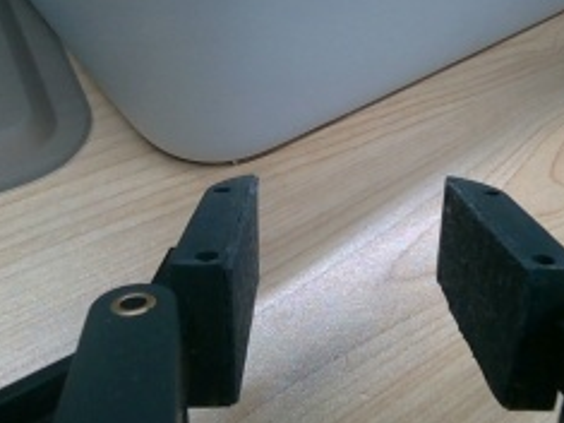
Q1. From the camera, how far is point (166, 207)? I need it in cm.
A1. about 15 centimetres

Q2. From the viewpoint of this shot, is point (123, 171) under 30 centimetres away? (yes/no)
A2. yes

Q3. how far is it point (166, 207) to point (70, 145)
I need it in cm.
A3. about 4 centimetres

